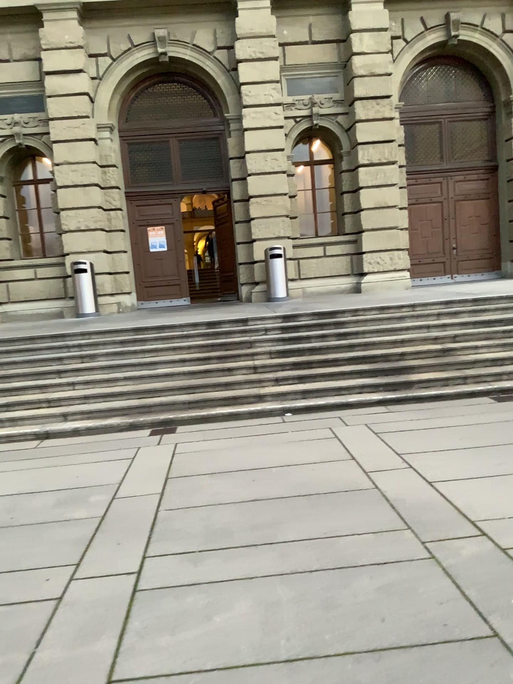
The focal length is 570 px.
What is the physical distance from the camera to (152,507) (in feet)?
14.0

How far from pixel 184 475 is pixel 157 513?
2.47 ft

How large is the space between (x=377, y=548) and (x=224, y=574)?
0.92m

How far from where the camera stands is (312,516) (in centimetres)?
390

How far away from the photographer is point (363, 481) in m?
4.47

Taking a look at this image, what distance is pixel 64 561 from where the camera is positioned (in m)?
3.51

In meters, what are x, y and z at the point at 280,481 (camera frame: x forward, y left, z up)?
(4.61, -0.20, -1.19)

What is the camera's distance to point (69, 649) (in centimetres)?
263

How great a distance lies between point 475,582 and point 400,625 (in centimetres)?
55

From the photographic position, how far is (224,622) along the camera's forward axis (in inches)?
107

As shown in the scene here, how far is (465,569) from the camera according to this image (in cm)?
305

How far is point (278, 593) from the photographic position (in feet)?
9.69

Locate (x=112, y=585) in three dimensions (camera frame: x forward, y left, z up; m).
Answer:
(3.17, 0.80, -1.40)

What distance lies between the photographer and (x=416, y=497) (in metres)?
4.08

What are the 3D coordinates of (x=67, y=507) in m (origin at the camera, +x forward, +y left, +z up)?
(4.36, 1.45, -1.33)
